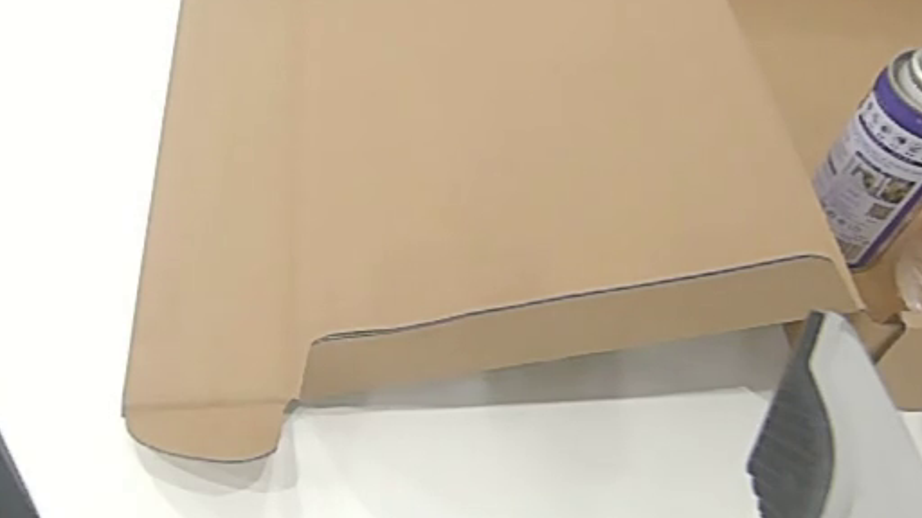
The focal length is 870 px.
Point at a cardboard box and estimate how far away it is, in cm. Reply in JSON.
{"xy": [465, 125], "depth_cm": 38.3}
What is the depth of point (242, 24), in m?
0.458
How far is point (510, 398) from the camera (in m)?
0.341
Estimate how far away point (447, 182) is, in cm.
36.8
